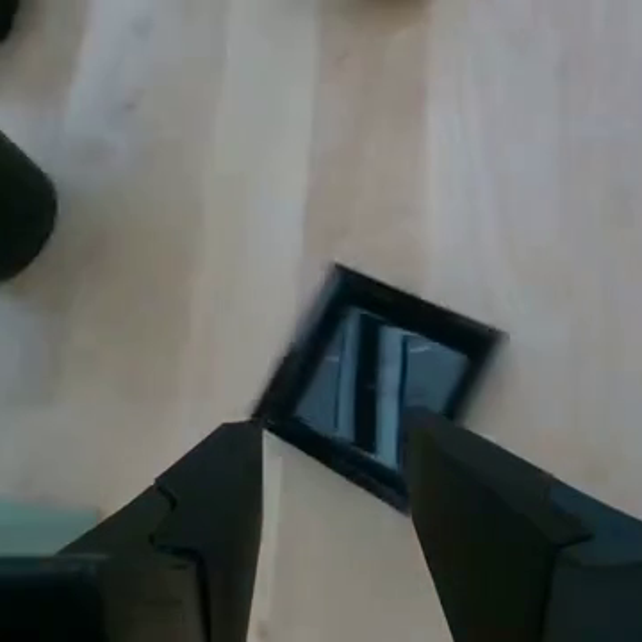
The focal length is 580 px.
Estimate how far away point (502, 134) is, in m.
0.203
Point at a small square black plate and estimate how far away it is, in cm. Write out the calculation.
Pixel: (387, 355)
Edges: (329, 465), (420, 299)
Apparent size = sqrt((420 - 329)^2 + (465 - 299)^2) = 189 px
Actual size ≈ 6.4 cm
Depth = focal length * actual size / apparent size = 580 * 6.4 / 189 = 19.6 cm
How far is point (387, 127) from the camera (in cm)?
22.2
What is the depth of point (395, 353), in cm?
19.5
